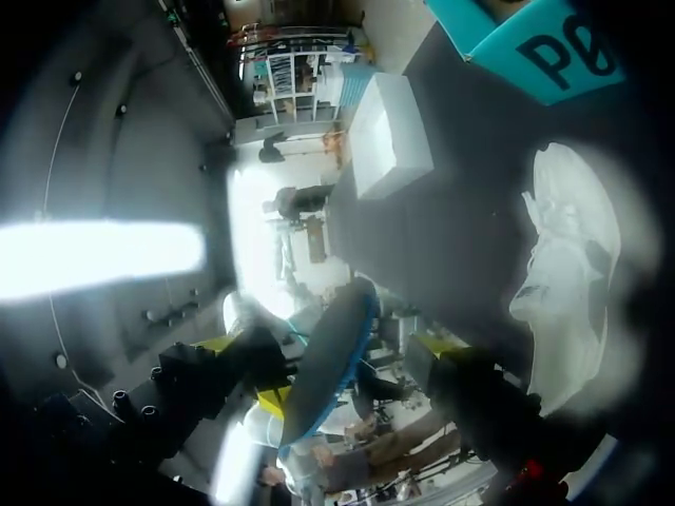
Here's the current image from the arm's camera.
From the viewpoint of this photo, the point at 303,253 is 480.3 cm away.
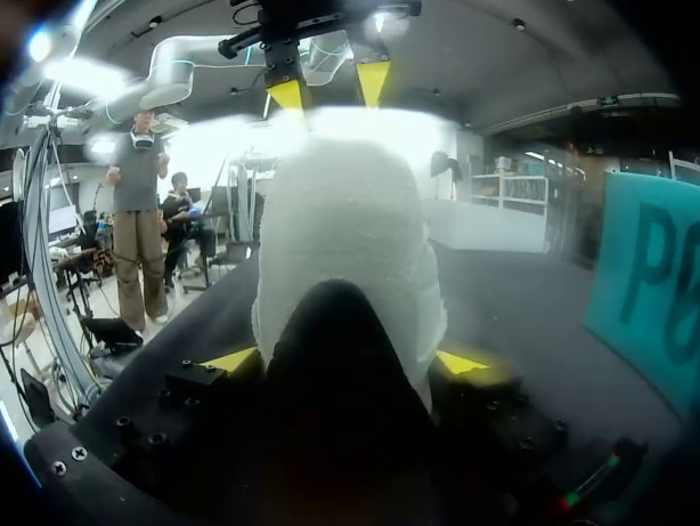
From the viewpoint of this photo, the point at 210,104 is 326.6 cm away.
